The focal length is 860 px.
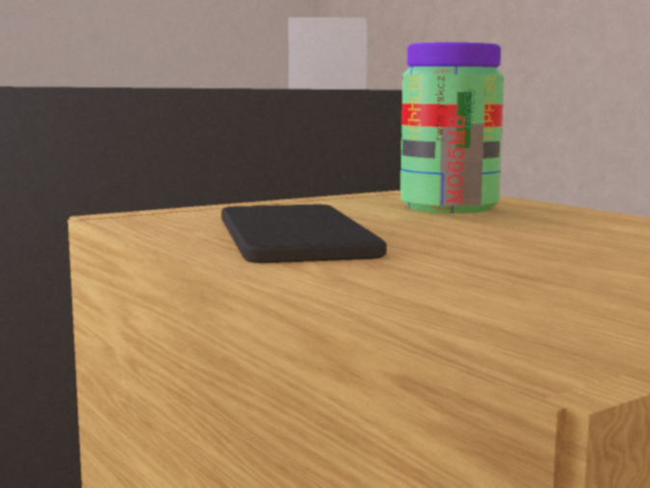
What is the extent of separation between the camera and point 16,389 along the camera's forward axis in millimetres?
736

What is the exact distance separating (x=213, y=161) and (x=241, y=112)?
1.81 inches

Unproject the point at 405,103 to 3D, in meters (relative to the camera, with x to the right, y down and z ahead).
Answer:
(0.053, -0.092, 0.565)

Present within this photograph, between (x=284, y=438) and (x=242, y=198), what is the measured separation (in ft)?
1.34

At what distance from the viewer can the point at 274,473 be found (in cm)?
34.5

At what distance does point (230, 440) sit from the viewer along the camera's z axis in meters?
0.38

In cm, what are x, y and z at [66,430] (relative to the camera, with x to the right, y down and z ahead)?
(-22.0, 15.8, 74.6)

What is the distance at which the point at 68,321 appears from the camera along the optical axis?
2.393 ft

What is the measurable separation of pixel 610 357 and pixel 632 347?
1.5 centimetres

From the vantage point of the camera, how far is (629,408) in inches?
8.72

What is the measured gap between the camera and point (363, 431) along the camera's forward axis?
29.0 cm

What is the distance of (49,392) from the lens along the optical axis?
2.423ft

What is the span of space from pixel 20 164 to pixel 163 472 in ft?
1.17

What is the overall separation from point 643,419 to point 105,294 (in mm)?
335

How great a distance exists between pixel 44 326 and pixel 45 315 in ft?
0.03

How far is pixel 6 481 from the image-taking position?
0.75 metres

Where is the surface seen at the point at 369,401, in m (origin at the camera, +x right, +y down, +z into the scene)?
(0.015, 0.052, 0.285)

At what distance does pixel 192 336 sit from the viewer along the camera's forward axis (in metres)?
0.40
